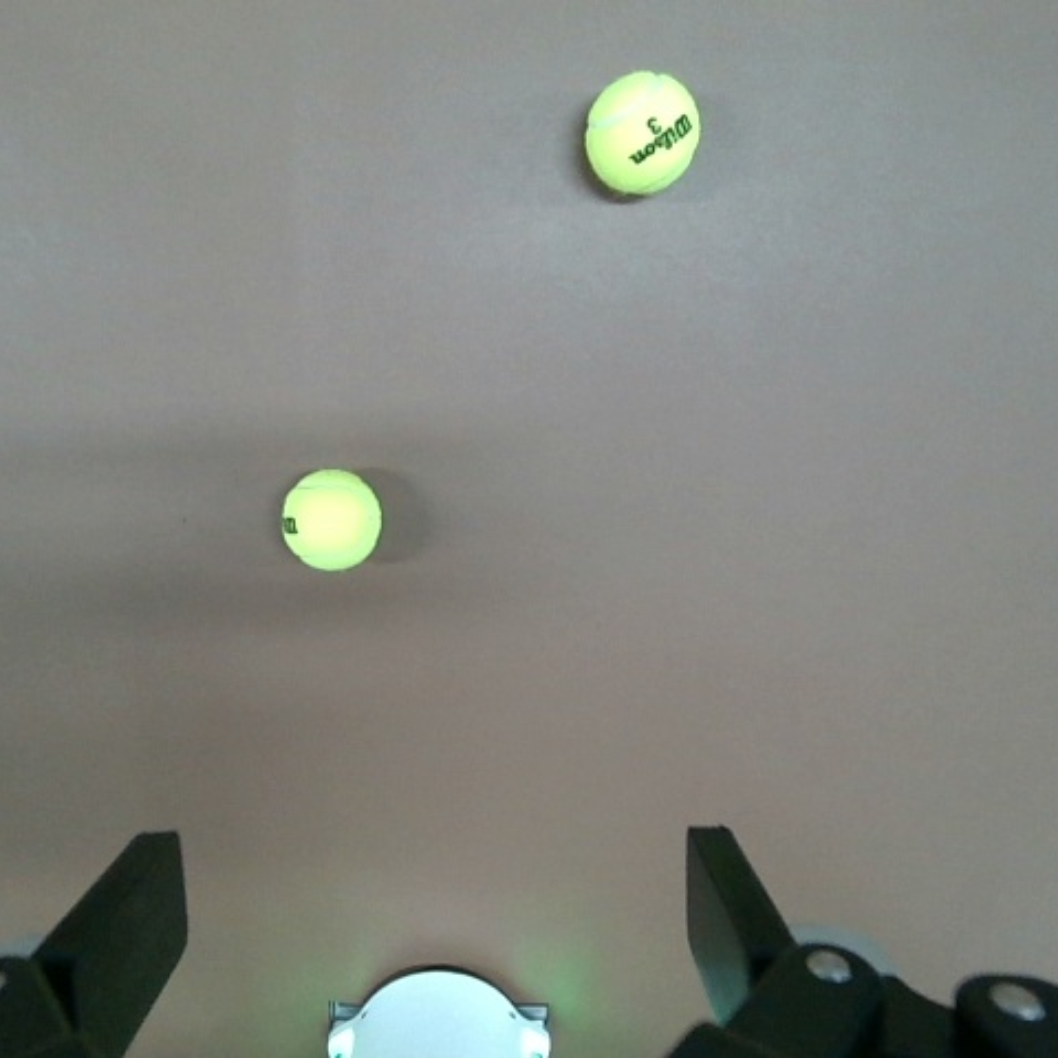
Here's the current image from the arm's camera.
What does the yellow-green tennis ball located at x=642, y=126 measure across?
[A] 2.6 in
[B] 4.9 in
A

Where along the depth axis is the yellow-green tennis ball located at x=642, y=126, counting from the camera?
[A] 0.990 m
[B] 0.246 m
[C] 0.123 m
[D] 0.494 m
D

